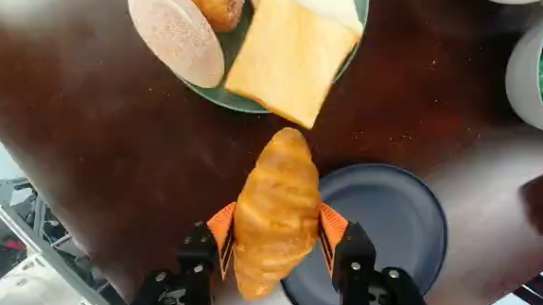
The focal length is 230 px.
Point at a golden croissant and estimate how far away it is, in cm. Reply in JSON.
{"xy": [282, 207], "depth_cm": 15.6}
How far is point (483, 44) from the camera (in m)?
0.304
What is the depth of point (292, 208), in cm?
15.8
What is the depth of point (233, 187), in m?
0.305
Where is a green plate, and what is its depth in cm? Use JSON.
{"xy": [239, 101], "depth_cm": 27.3}
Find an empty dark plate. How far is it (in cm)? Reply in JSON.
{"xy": [395, 225], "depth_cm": 33.4}
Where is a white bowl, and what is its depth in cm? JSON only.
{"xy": [523, 83], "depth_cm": 27.1}
